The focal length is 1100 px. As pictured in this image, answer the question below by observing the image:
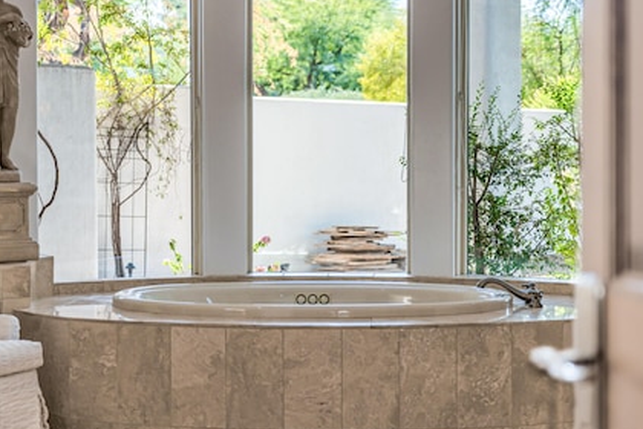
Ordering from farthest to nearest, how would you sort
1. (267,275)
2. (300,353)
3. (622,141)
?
(267,275) > (300,353) > (622,141)

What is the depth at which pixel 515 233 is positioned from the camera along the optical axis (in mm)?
6460

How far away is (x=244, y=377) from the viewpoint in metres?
4.43

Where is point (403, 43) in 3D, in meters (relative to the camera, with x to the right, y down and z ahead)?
(0.49, -1.02, 6.59)

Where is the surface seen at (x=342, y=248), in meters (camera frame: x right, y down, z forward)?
(0.12, 0.21, 6.68)

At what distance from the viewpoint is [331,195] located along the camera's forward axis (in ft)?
22.0

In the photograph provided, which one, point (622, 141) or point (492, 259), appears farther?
point (492, 259)

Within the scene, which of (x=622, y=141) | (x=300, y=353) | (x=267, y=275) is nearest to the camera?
(x=622, y=141)

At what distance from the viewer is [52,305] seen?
518cm

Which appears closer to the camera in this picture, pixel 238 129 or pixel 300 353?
pixel 300 353

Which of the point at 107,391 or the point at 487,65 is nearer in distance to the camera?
the point at 107,391

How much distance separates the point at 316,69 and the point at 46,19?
5.36ft

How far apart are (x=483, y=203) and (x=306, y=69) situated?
1329 millimetres

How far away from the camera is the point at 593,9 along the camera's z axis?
1.19 m

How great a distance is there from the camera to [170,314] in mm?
4730

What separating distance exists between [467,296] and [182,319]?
152 cm

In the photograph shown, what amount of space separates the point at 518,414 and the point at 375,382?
0.61m

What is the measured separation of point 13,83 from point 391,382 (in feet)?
8.10

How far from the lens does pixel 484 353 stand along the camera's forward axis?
178 inches

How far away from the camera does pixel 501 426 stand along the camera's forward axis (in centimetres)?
451

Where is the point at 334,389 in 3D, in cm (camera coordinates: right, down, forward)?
(5, 70, 441)

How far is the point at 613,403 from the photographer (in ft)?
3.80

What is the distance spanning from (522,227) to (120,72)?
2511 mm
